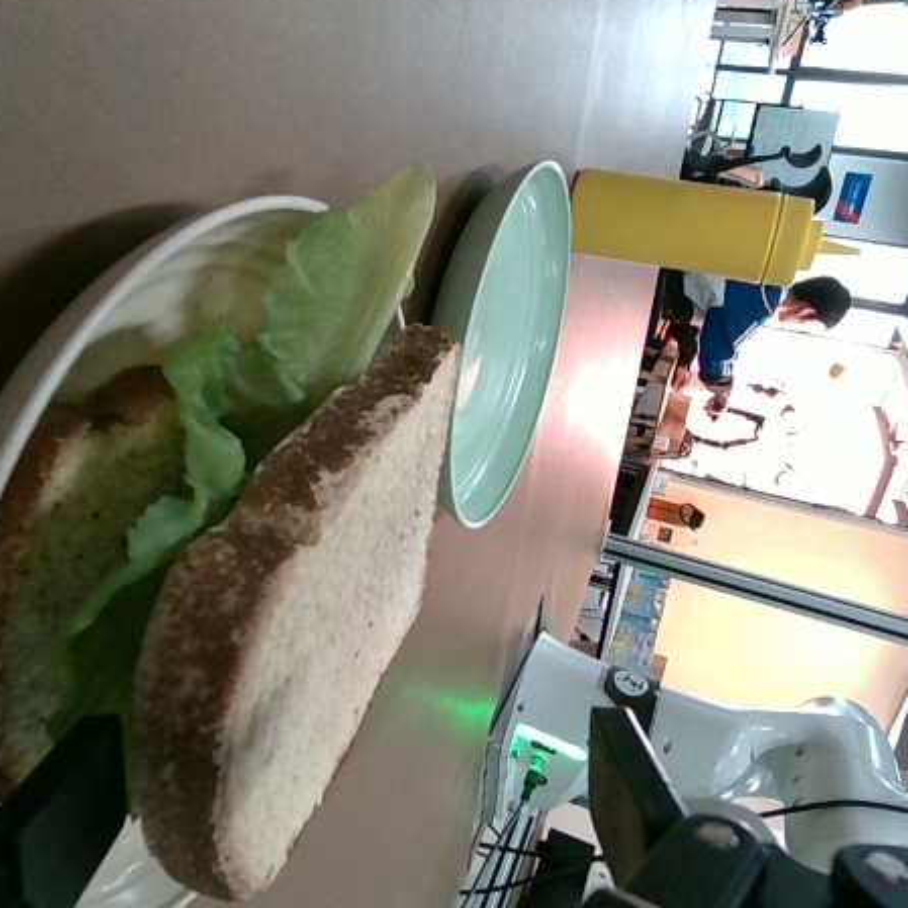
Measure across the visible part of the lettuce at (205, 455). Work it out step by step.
Actual size ≈ 14.9 cm
Edges: (59, 684), (377, 188)
Size in pixels = √((377 - 59)² + (684 - 188)²) = 589 px
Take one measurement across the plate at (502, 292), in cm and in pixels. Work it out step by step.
Actual size ≈ 18.7 cm
Edges: (460, 521), (524, 169)
Size in pixels = √((524 - 460)² + (521 - 169)²) = 358 px
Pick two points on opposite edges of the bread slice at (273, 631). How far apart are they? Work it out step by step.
Actual size ≈ 15.1 cm
Edges: (159, 857), (428, 327)
Size in pixels = √((428 - 159)² + (857 - 327)²) = 594 px
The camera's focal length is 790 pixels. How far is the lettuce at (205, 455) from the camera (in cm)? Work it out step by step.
Distance from the camera = focal length · actual size / size in pixels = 790 · 14.9 / 589 = 20.0 cm
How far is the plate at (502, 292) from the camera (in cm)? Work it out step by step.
Distance from the camera = focal length · actual size / size in pixels = 790 · 18.7 / 358 = 41.3 cm
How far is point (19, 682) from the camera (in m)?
0.15
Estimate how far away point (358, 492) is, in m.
0.17
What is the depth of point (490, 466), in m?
0.49
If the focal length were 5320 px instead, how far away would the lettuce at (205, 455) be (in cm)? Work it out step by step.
Distance from the camera = focal length · actual size / size in pixels = 5320 · 14.9 / 589 = 134.6 cm
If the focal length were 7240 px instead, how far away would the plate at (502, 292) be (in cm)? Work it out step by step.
Distance from the camera = focal length · actual size / size in pixels = 7240 · 18.7 / 358 = 378.2 cm
